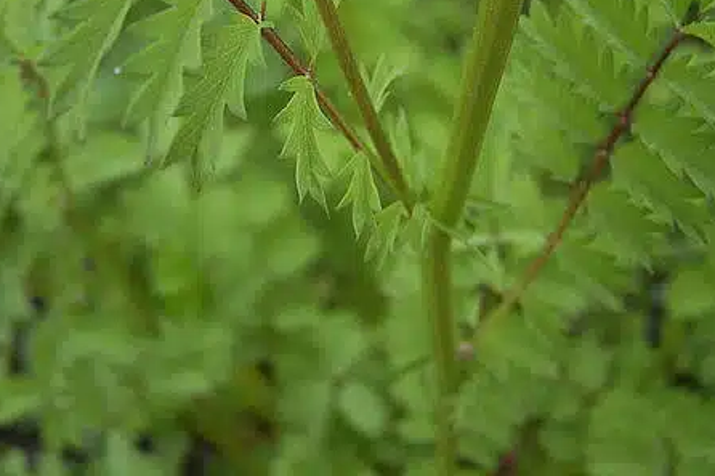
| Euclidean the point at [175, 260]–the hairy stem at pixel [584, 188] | 107 mm. |
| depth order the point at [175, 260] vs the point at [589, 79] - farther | The point at [175, 260]. |
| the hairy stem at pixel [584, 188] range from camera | 221 mm. |
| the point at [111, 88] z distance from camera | 301 mm. |
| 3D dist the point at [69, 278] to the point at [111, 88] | 38 mm. |
